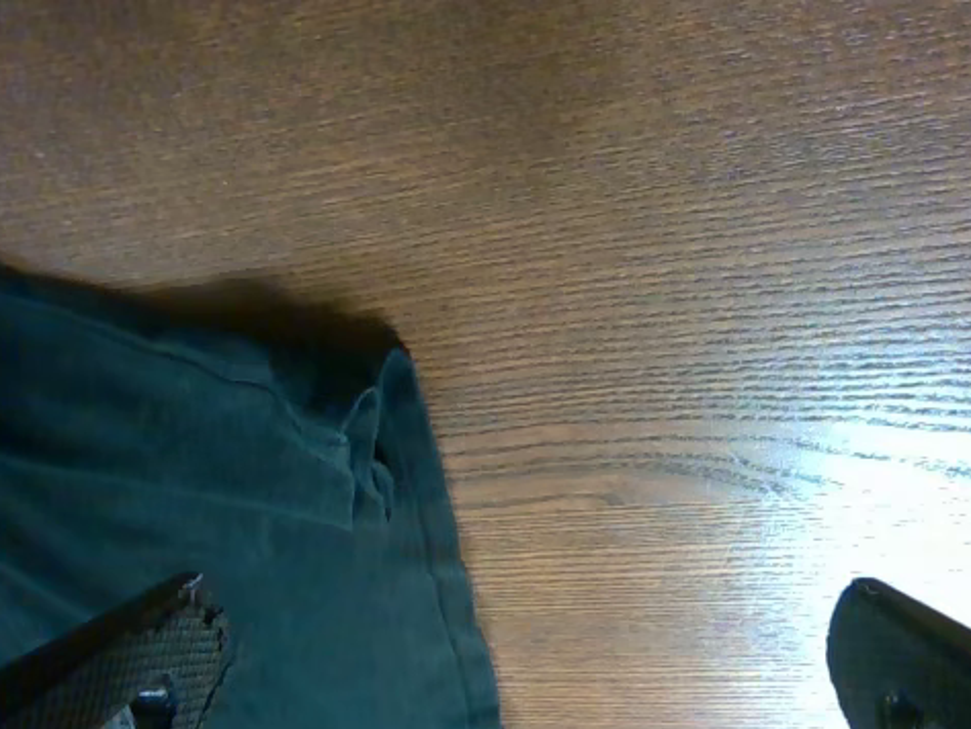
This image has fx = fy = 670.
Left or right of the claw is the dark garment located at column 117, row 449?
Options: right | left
left
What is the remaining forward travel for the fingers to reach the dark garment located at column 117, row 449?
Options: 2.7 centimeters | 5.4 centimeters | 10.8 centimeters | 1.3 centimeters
10.8 centimeters
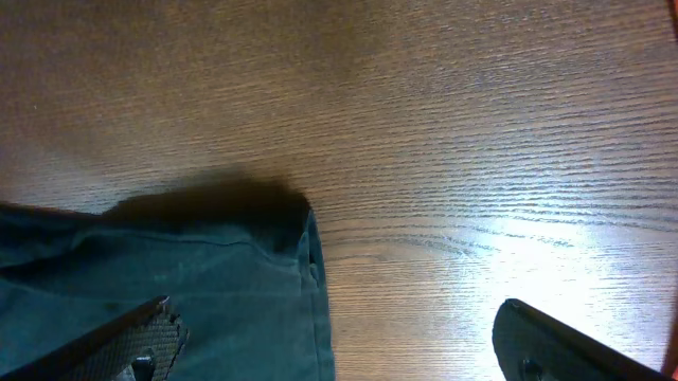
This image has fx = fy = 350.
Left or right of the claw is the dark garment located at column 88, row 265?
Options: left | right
left
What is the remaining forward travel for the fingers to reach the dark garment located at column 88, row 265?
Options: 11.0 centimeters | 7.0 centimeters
11.0 centimeters
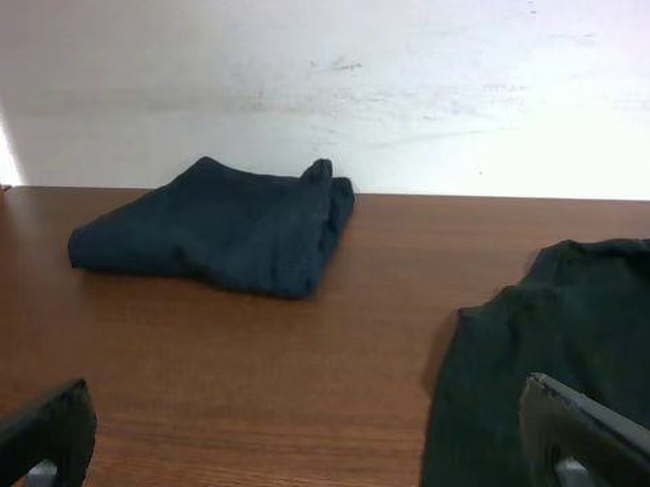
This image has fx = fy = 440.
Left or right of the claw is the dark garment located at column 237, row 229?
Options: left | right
left
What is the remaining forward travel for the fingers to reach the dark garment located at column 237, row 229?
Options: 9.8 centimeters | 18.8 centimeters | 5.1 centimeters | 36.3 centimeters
36.3 centimeters
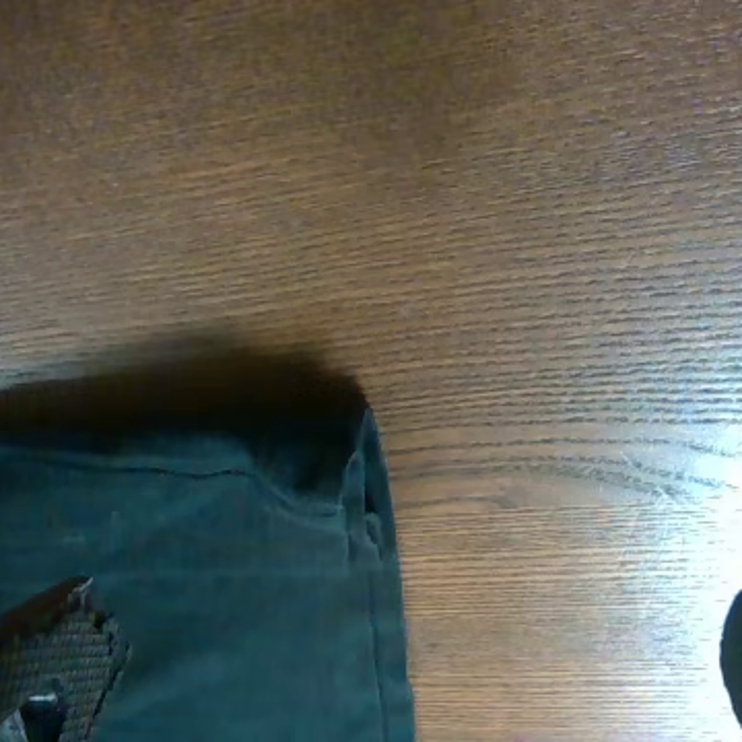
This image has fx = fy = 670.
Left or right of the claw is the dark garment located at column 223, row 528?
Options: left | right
left
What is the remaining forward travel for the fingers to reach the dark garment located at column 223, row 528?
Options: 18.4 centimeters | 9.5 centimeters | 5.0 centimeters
9.5 centimeters
